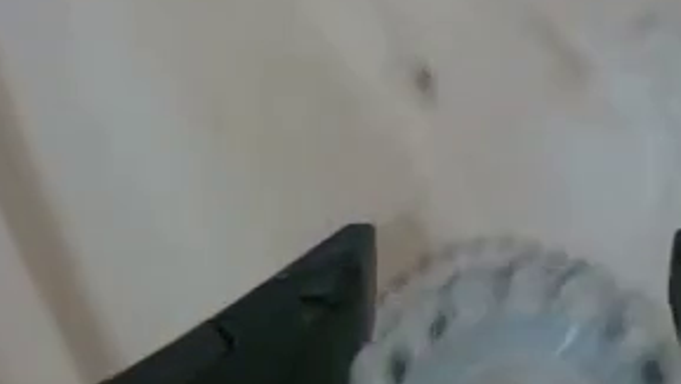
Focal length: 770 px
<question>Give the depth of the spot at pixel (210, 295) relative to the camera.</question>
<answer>18.1 centimeters</answer>
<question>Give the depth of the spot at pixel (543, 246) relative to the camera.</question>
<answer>16.8 centimeters</answer>
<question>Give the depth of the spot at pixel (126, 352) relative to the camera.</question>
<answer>18.3 centimeters</answer>
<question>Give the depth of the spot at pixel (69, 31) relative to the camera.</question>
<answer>20.2 centimeters</answer>
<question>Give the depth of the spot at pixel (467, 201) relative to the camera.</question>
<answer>17.3 centimeters</answer>
